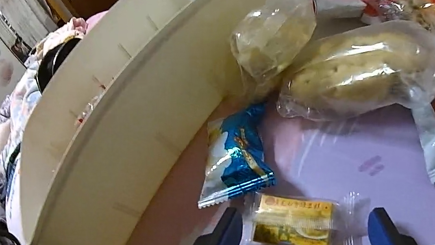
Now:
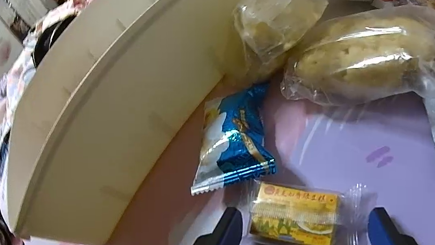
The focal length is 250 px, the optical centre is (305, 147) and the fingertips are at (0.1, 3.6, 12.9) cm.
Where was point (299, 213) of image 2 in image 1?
[297, 220]
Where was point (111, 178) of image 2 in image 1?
[122, 195]
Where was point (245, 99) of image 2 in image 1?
[245, 118]
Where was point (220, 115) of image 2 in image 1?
[222, 134]
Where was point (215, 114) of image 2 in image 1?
[217, 133]
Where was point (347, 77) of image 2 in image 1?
[337, 93]
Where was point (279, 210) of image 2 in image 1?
[279, 218]
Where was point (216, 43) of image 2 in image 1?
[216, 66]
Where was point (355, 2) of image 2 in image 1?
[344, 19]
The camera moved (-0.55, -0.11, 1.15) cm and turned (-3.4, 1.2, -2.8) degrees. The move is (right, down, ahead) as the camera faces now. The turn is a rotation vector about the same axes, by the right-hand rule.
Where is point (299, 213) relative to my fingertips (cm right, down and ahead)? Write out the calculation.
Same point in image 1: (297, 220)
Lens distortion: small
With the camera's turn undone = (297, 220) rotated by (3.4, -1.2, 2.8) degrees = (289, 204)
Parallax in x = 289 - 299 = -10 px
Pixels from centre = 289 - 305 = -16 px
Depth = (focal length * move right - pixels from centre * move ahead) / parallax = (250 * (-0.55) - (-16) * 1.15) / (-10) = (-137.5 - (-18.4)) / (-10) = -119.1 / (-10) = 11.9 cm
Right of the camera = (x - centre x) * depth / focal length = (299 - 305) * 11.9 / 250 = -0.3 cm
Down from the camera = (y - centre y) * depth / focal length = (213 - 147) * 11.9 / 250 = 3.1 cm
From the fingertips = (right, down, depth) - fingertips = (-0.3, 3.1, 11.9) - (0.1, 3.6, 12.9) = (-0.4, -0.5, -1.0) cm
Between the fingers? yes
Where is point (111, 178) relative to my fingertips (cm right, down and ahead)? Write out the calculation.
Same point in image 1: (122, 195)
Lens distortion: too large to triangulate
Estimated depth: about 12.5 cm
Right of the camera: about -12.6 cm
Down from the camera: about 2.0 cm
From the fingertips = (right, down, depth) - fingertips = (-12.6, 2.0, 12.5) - (0.1, 3.6, 12.9) = (-12.7, -1.6, -0.4) cm
Between the fingers? no
